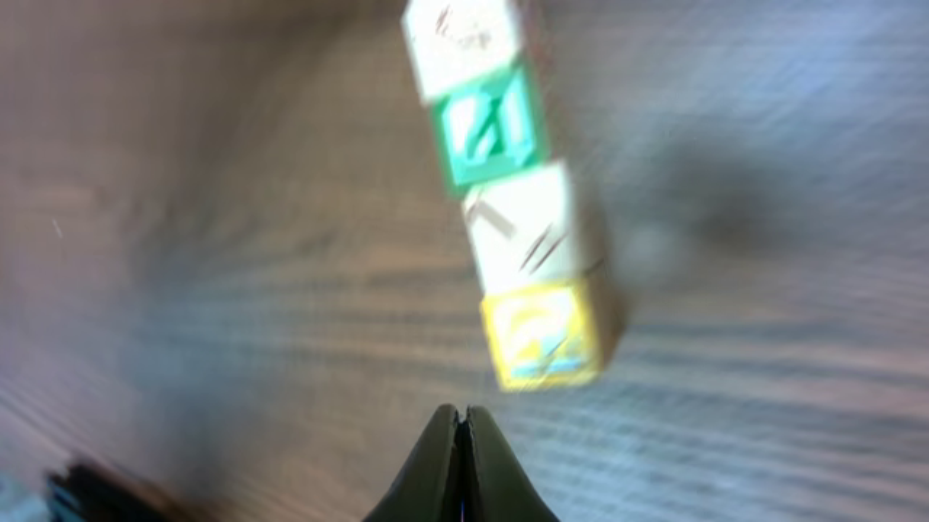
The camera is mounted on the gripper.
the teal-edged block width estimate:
3 cm
